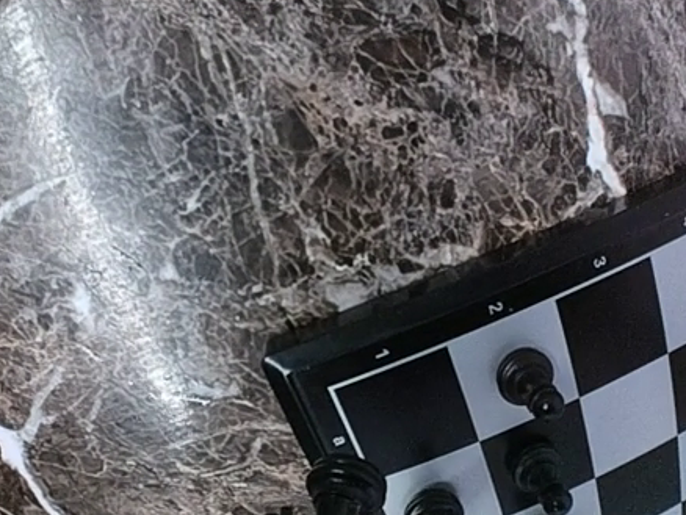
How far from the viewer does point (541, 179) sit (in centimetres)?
14.4

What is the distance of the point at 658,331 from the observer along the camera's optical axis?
0.14 m

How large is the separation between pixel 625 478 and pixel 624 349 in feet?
0.15

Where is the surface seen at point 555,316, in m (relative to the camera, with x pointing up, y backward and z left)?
(-0.016, -0.135, -0.057)

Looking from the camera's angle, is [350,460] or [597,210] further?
[597,210]

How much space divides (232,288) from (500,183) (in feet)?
0.26

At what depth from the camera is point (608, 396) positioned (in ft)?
0.46

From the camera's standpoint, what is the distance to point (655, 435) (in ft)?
0.47

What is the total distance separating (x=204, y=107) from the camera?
13.8 centimetres

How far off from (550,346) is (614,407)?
3.2 centimetres

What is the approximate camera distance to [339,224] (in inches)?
5.73

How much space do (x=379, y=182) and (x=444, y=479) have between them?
0.09 metres

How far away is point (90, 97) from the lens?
0.14 m

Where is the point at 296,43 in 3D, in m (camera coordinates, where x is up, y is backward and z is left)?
(0.057, -0.135, 0.012)

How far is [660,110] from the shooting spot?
141 millimetres

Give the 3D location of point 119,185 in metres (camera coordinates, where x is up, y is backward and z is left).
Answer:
(0.020, -0.141, 0.063)

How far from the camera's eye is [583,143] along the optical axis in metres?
0.14

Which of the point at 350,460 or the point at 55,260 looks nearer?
the point at 350,460

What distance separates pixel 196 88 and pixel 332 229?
2.11 inches

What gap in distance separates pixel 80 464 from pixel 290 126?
0.13 metres
